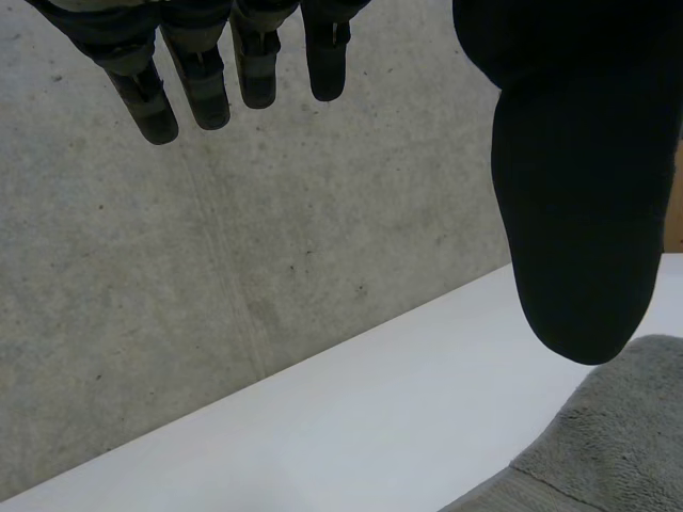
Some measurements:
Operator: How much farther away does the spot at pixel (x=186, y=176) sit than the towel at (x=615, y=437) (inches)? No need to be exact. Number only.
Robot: 13
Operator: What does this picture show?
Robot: A black robotic hand is held above a white surface with a grey towel on it, with a speckled grey floor beyond.
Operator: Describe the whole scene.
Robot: The view looks down past the dark fingers and thumb of a robotic hand. Below are a speckled grey floor and a smooth white surface whose edge runs diagonally across the view. Part of a fuzzy grey towel lies in the lower right corner, and a bit of something orange-brown shows at the right edge.
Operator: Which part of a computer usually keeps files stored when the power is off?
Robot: The hard drive or solid-state drive
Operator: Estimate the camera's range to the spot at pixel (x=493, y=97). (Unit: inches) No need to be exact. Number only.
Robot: 36
